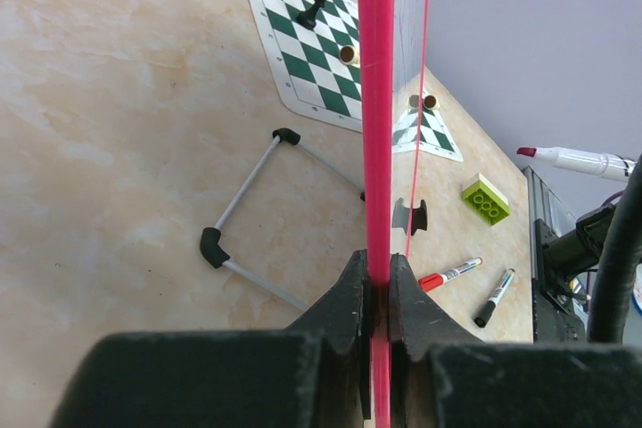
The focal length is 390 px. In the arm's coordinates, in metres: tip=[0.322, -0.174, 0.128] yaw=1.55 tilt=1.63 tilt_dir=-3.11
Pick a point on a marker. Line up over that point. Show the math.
Marker: pixel (481, 318)
Going straight down, the gripper lands at: (252, 363)
Gap right in the picture ~ 0.225 m
Gap up in the picture ~ 0.108 m
Picture right, in the arm's axes = (cos(yaw), sin(yaw)) = (cos(1.55), sin(1.55)) = (0.021, 1.000)
Picture up, in the arm's axes = (-sin(yaw), cos(yaw)) = (-1.000, 0.021)
Move = gap right * picture right + gap up * picture up = 0.225 * (0.021, 1.000) + 0.108 * (-1.000, 0.021) = (-0.103, 0.227) m
Goal = tip + move = (0.322, -0.174) + (-0.103, 0.227) = (0.219, 0.053) m
Length of the move = sqrt((-0.103)**2 + 0.227**2) = 0.249 m
Already lined up (within 0.02 m)? 0.249 >= 0.02, so no
